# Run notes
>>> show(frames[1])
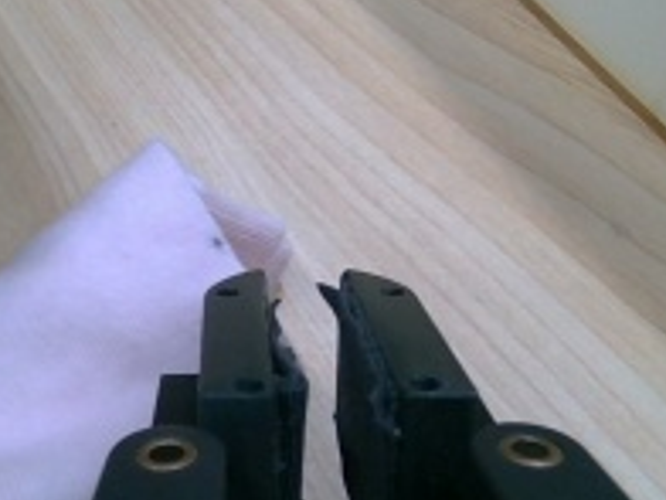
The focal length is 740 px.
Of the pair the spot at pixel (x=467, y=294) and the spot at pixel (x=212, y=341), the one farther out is the spot at pixel (x=467, y=294).
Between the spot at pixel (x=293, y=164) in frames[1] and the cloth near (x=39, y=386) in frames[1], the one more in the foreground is the cloth near (x=39, y=386) in frames[1].
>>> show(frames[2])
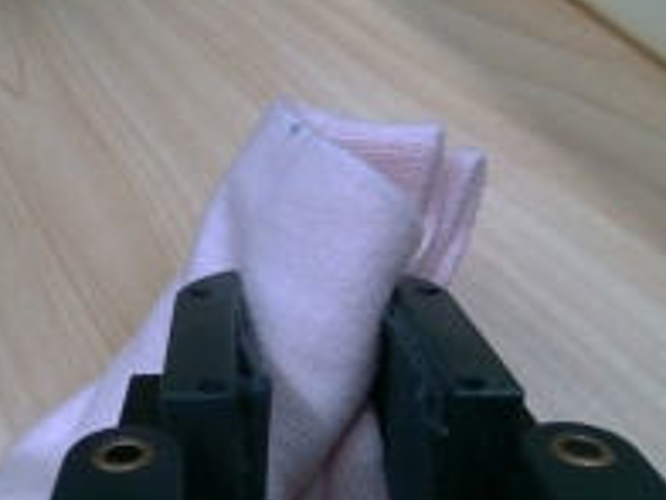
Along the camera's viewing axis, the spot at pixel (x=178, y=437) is 2.7 in out.
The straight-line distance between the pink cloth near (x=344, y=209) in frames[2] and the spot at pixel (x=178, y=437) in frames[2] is 1.4 in.
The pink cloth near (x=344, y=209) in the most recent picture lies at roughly 3.5 in from the camera.
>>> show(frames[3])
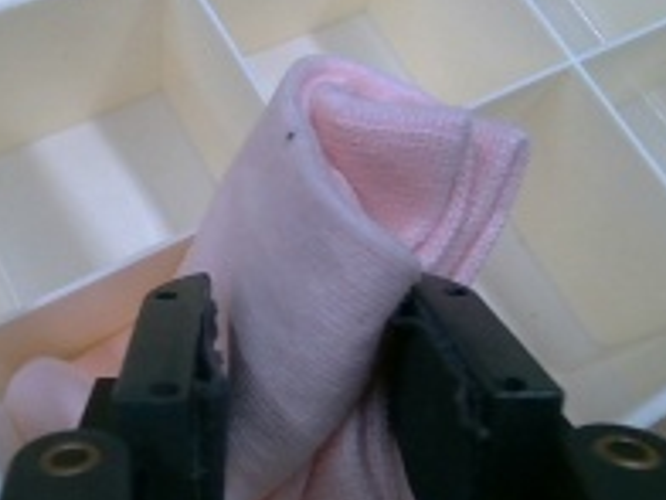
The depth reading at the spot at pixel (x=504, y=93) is 6.0 in.
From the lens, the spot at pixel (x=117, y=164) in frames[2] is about 7.5 in away.
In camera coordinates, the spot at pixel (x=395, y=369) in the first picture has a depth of 2.7 in.
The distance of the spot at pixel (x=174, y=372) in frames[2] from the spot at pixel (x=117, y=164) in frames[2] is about 5.2 in.
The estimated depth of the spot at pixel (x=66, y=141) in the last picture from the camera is 6.9 in.
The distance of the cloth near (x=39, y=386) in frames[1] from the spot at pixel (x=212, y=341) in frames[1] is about 1.3 in.
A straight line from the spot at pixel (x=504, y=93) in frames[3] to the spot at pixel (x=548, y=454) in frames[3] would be 3.8 in long.
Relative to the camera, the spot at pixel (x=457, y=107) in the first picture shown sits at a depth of 7.1 in.
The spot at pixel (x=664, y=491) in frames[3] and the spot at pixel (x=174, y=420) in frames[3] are 1.6 in apart.
